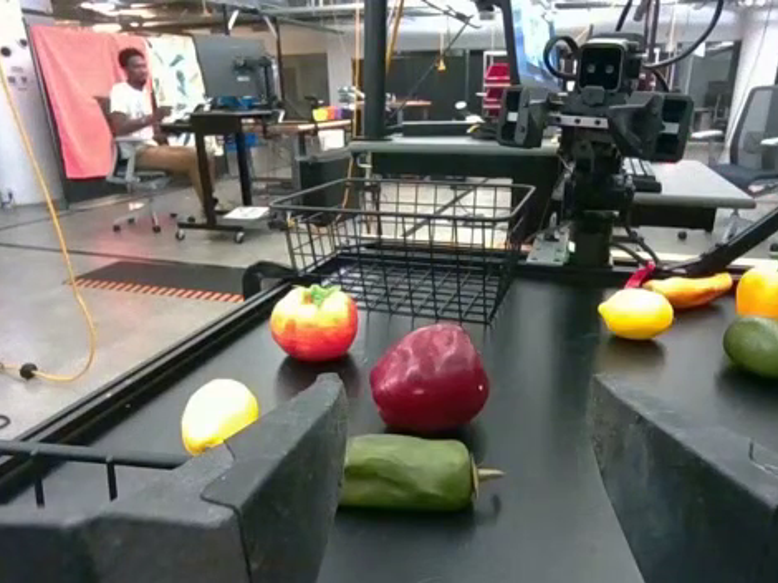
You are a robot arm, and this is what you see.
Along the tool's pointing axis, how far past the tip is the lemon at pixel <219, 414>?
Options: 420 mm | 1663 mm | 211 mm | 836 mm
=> 211 mm
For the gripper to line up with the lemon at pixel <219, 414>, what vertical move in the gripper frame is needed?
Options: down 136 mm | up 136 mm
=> down 136 mm
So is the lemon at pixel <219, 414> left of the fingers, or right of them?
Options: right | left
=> left
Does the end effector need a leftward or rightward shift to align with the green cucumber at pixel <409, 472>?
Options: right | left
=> left
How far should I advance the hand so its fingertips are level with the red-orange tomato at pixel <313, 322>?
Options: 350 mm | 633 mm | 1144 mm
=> 350 mm
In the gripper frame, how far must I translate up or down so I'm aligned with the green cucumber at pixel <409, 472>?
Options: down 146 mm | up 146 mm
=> down 146 mm
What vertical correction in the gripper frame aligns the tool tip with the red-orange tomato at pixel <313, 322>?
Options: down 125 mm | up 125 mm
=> down 125 mm
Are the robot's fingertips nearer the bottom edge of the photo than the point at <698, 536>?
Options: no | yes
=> no
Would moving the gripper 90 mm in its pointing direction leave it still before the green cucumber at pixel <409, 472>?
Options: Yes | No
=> Yes
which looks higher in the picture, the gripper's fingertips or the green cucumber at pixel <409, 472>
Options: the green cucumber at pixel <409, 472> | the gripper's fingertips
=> the gripper's fingertips
